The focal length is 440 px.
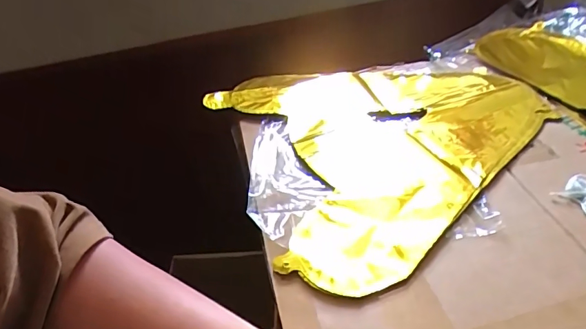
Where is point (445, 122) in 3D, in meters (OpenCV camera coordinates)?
(0.180, -0.050, 0.525)

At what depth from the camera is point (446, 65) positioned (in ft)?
2.176

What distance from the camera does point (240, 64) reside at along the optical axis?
3.202 feet

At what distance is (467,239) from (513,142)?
0.161m

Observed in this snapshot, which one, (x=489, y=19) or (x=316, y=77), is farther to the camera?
(x=489, y=19)

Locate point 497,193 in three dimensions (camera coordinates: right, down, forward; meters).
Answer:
(0.196, 0.027, 0.425)

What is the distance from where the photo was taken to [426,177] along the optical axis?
0.444 metres

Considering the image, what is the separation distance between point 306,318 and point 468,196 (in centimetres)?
19.2

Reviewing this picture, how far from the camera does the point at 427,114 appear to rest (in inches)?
21.20

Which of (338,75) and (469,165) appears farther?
(338,75)

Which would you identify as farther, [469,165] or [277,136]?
[277,136]

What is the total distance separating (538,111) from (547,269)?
0.786 ft

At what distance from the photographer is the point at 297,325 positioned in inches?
13.48

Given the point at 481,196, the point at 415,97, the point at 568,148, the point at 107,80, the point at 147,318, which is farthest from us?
the point at 107,80

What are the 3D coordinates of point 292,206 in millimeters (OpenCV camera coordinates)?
(0, 42, 450)

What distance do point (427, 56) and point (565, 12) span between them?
256 millimetres

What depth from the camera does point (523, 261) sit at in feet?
1.183

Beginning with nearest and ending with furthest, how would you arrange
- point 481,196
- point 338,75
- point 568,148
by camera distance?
point 481,196 < point 568,148 < point 338,75

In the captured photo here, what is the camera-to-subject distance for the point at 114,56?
3.137 feet

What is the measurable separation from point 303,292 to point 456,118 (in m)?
0.297

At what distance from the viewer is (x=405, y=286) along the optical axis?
355mm

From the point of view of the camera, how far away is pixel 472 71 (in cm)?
62.3

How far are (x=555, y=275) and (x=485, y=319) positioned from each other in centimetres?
7.4
